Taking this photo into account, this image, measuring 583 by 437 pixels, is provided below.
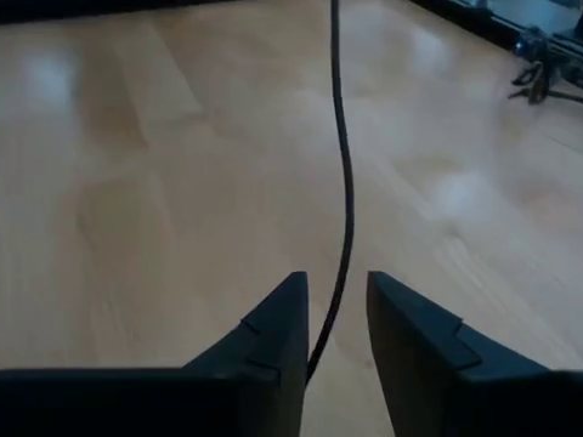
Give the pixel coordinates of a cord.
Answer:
(347, 186)

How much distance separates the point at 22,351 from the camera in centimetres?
15.0

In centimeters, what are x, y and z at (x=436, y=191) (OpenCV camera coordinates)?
(8.3, -1.6, 22.3)

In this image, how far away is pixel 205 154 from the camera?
0.242m

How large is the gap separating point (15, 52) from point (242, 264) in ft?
1.002

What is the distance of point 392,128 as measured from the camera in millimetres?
269

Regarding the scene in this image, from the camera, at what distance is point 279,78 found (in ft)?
1.036

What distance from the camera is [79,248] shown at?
187 millimetres

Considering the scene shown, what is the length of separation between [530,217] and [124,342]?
0.207 meters

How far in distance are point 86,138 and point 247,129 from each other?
100mm

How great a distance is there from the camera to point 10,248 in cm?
18.6

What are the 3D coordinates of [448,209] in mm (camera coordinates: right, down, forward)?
(85, -5, 213)

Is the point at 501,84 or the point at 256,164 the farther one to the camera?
the point at 501,84

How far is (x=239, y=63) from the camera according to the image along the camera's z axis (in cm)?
33.3

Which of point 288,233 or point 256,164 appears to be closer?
point 288,233

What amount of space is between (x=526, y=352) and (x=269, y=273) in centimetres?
11.0

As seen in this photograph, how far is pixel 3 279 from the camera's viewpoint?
0.569 ft

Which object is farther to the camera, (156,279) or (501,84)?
(501,84)
